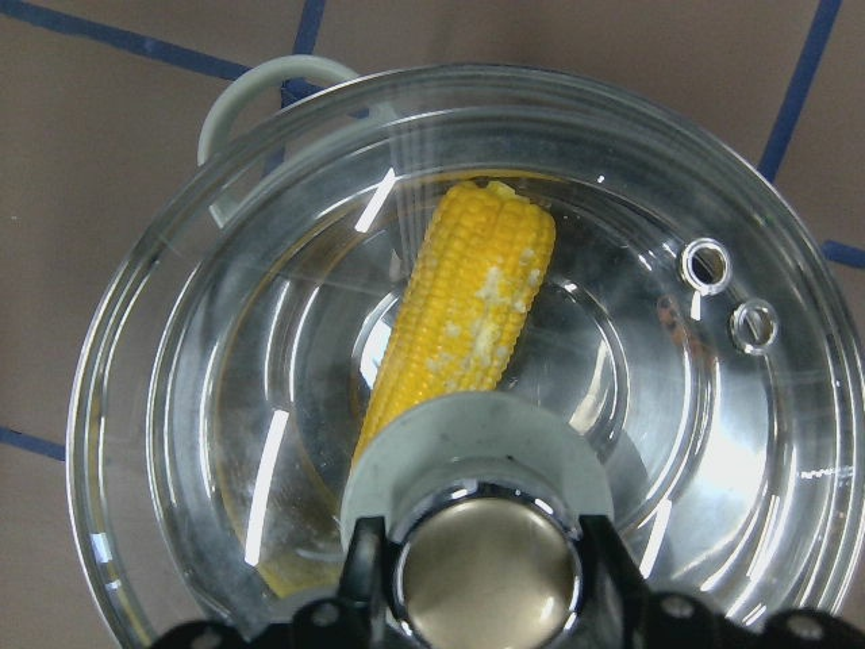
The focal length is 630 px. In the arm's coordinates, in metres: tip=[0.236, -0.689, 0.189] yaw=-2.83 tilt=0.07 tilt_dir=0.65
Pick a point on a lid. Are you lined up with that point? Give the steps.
Lid: at (756, 446)
Where the gripper would land: (481, 550)
Offset right in the picture ~ 0.095 m
Offset up in the picture ~ 0.006 m
Picture right, in the arm's axes = (cos(yaw), sin(yaw)) = (cos(-2.83), sin(-2.83)) = (-0.952, -0.307)
Picture up, in the arm's axes = (-sin(yaw), cos(yaw)) = (0.307, -0.952)
Move = offset right * picture right + offset up * picture up = 0.095 * (-0.952, -0.307) + 0.006 * (0.307, -0.952) = (-0.089, -0.035) m
Target = tip + move = (0.236, -0.689) + (-0.089, -0.035) = (0.147, -0.724) m
Length of the move = sqrt((-0.089)**2 + (-0.035)**2) = 0.096 m
Lined up (within 0.02 m)? 0.096 >= 0.02, so no
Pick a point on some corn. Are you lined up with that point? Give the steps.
Corn: at (465, 310)
Where the gripper would land: (481, 550)
Offset right in the picture ~ -0.005 m
Offset up in the picture ~ 0.052 m
Picture right, in the arm's axes = (cos(yaw), sin(yaw)) = (cos(-2.83), sin(-2.83)) = (-0.952, -0.307)
Picture up, in the arm's axes = (-sin(yaw), cos(yaw)) = (0.307, -0.952)
Move = offset right * picture right + offset up * picture up = -0.005 * (-0.952, -0.307) + 0.052 * (0.307, -0.952) = (0.021, -0.048) m
Target = tip + move = (0.236, -0.689) + (0.021, -0.048) = (0.257, -0.737) m
Length of the move = sqrt(0.021**2 + (-0.048)**2) = 0.052 m
Lined up (within 0.02 m)? 0.052 >= 0.02, so no
